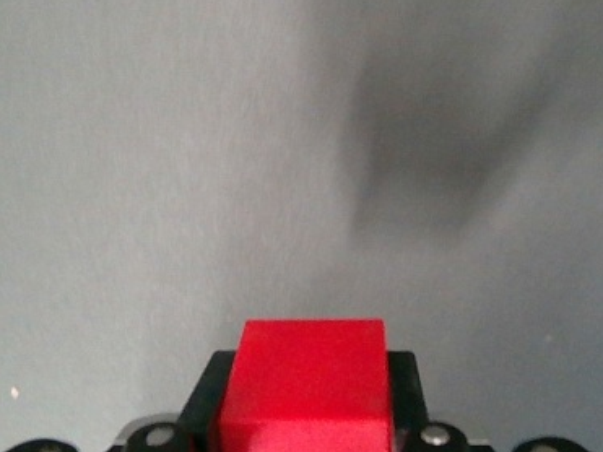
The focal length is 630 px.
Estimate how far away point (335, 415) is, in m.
0.13
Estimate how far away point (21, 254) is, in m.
0.22
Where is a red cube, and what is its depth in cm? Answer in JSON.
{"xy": [306, 408], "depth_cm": 12.7}
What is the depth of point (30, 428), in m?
0.26
